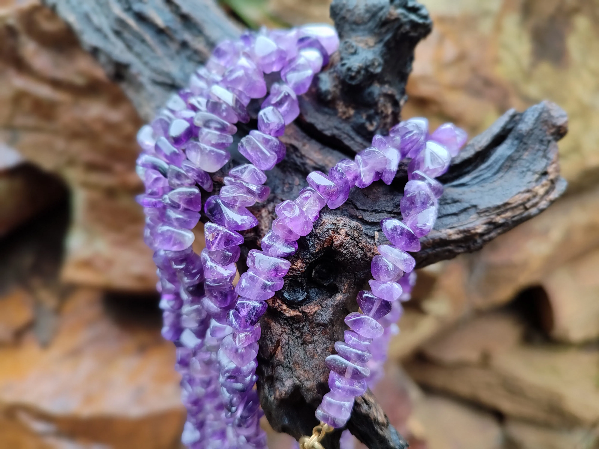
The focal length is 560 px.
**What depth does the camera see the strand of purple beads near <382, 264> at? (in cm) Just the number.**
9.4

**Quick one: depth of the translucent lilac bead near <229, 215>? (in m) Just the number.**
0.098

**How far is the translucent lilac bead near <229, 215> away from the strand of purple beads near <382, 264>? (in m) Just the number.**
0.028

